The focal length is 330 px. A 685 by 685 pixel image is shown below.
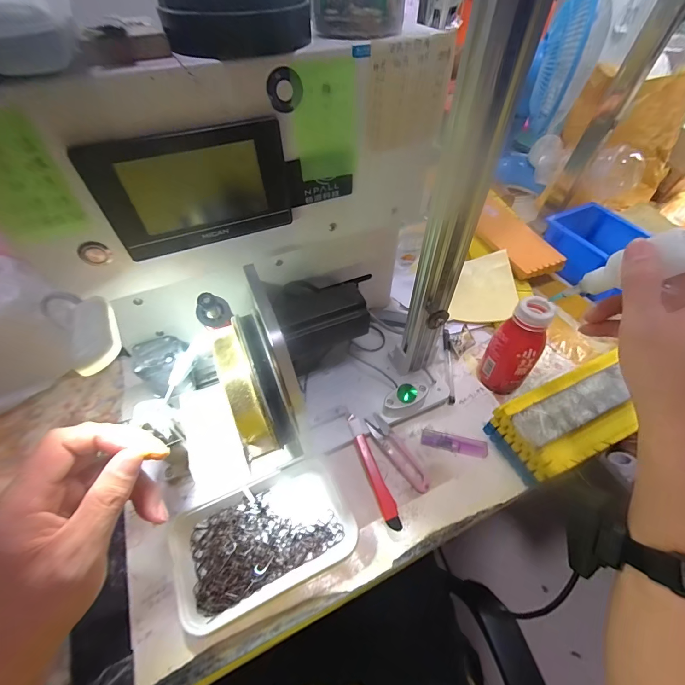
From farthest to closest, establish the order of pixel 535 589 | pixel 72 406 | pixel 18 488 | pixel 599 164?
pixel 535 589, pixel 599 164, pixel 72 406, pixel 18 488

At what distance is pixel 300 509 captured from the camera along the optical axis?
0.365 meters

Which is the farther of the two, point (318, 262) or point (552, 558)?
point (552, 558)

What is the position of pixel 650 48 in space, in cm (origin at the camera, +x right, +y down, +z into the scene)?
(43.5, -41.6, 47.0)

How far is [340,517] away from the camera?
362 mm

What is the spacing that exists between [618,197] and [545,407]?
528 mm

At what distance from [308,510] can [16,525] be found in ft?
0.790

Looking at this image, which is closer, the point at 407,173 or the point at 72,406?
the point at 407,173

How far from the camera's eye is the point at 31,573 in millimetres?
193

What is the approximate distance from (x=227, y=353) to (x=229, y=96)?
0.178 metres

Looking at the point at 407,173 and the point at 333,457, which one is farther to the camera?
the point at 333,457

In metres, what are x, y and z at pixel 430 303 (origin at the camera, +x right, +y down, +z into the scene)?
(0.092, -0.041, 0.349)

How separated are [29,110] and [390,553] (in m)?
0.439

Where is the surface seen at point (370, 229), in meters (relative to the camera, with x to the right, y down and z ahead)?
(0.032, -0.125, 0.370)

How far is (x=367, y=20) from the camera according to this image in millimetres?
237

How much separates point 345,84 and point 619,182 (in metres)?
0.624

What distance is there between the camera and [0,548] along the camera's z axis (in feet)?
0.627

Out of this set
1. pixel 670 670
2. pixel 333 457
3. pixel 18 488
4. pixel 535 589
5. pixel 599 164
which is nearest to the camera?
pixel 18 488

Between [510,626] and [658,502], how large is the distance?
267mm

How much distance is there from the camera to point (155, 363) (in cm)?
36.4

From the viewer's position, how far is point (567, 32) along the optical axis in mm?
581

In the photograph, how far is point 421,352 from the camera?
0.425 meters

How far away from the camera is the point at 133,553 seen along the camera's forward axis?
0.342 meters
